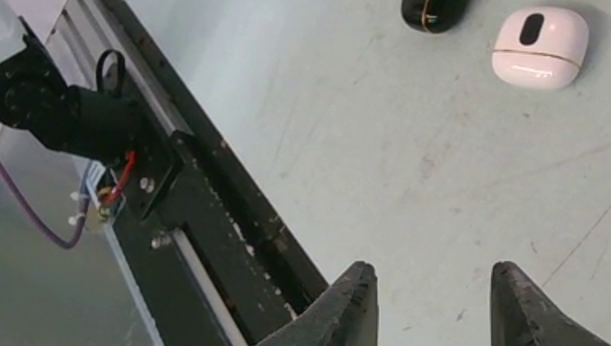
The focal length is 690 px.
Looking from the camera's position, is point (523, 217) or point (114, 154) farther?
point (114, 154)

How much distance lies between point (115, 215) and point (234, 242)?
0.617 feet

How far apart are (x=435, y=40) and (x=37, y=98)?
0.344 metres

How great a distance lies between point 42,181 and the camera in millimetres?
848

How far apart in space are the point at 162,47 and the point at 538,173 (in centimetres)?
45.7

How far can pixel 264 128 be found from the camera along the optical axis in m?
0.556

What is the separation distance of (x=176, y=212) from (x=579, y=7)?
0.382m

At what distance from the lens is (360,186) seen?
0.460 metres

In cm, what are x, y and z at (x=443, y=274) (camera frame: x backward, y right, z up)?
(-39.1, 8.0, -5.9)

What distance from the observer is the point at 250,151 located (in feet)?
1.848

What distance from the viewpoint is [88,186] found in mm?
752

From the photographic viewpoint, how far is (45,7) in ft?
3.039

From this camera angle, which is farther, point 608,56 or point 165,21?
point 165,21

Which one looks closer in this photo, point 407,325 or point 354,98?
point 407,325

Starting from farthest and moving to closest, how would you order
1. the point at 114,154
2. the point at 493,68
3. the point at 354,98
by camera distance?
the point at 114,154 → the point at 354,98 → the point at 493,68

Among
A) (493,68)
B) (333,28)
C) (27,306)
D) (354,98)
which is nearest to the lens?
(493,68)

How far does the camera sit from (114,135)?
2.186 feet

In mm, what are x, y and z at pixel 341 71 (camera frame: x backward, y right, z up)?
(-503, 27, 73)

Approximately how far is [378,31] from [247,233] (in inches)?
7.19

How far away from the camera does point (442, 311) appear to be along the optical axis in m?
0.386

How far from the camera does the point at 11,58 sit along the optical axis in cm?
59.7

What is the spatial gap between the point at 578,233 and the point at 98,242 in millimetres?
506

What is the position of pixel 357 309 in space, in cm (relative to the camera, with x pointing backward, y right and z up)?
(-12.5, 1.0, -2.5)
